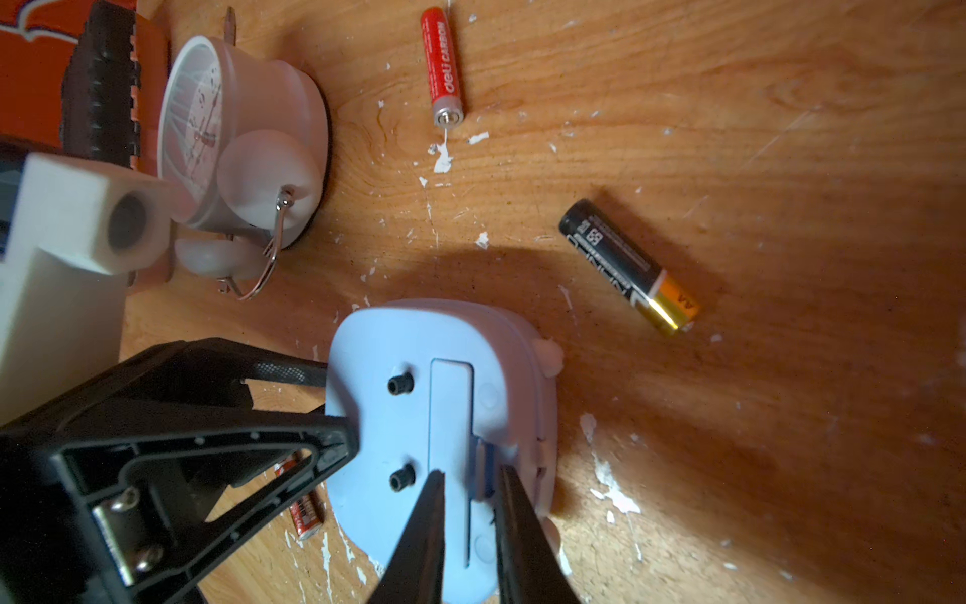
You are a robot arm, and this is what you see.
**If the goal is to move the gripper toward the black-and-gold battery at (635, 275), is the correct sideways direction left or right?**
right

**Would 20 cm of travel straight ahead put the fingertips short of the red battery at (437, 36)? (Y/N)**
N

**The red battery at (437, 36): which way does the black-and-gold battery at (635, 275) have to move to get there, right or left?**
left

